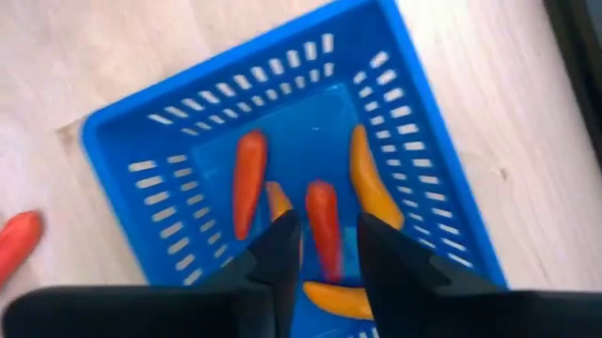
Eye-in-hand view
Query: Depth estimate for the red pepper, please.
Result: Roughly 5.4 inches
Query: What up/down adjustment of the end effector, in its own frame, centers it on the red pepper?
Result: Down: 0.6 inches
